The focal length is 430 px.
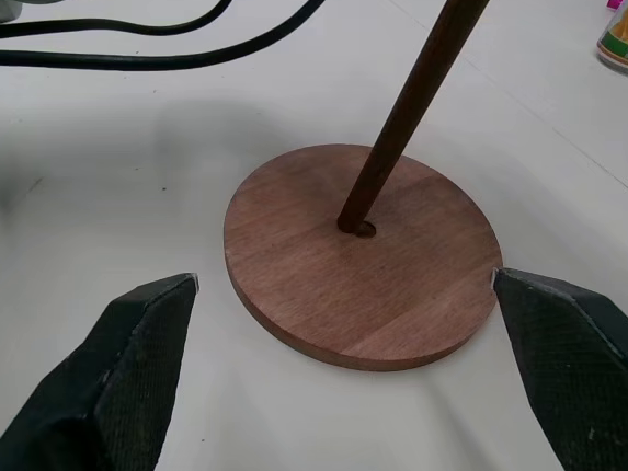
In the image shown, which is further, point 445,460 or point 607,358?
point 445,460

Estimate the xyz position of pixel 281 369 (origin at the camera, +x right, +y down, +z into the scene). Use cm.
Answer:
(-1.3, 5.5, 17.5)

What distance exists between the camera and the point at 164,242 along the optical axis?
0.210m

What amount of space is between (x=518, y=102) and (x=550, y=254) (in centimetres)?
16.5

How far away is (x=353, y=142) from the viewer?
28.1 centimetres

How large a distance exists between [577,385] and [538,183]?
24.0 cm

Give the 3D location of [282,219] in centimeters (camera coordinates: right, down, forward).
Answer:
(-1.6, -0.8, 21.6)

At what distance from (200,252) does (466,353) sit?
0.131 meters

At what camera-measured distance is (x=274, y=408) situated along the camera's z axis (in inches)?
6.43

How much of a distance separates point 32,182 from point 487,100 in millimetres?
321

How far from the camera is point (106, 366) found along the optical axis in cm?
6.0

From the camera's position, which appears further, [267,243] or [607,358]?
[267,243]

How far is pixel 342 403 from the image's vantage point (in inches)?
6.64

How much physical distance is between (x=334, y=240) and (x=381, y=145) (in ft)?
0.176

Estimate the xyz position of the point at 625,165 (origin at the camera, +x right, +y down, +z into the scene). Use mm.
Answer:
(222, -50, 312)

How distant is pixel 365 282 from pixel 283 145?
11.5cm

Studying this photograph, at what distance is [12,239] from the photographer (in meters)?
0.200

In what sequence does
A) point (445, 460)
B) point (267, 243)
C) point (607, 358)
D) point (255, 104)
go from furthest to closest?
point (255, 104) > point (267, 243) > point (445, 460) > point (607, 358)

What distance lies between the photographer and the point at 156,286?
88 millimetres

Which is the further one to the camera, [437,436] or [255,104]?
[255,104]

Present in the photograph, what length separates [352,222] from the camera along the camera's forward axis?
8.27 inches

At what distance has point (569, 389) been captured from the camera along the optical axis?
0.243ft

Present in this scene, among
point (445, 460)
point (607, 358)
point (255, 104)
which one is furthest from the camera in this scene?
point (255, 104)
